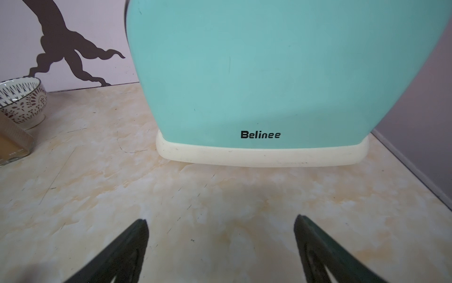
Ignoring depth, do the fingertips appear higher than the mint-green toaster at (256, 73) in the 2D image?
no
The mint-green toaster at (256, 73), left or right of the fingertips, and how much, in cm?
2.9 to the right
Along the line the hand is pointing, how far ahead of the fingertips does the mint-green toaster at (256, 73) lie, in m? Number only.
0.080
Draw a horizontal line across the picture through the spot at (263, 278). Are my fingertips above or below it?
above
